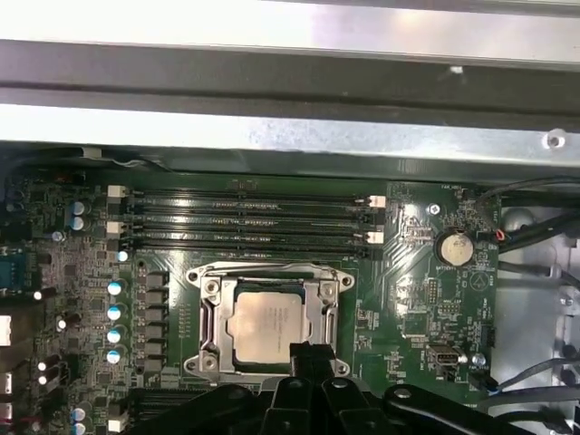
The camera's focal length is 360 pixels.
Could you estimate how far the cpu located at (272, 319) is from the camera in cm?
21.6 centimetres
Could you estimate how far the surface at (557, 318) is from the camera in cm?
24.5 centimetres
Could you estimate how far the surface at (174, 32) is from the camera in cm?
23.8 centimetres
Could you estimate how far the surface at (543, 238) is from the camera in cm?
23.6 centimetres
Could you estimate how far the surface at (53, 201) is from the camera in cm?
21.8 centimetres
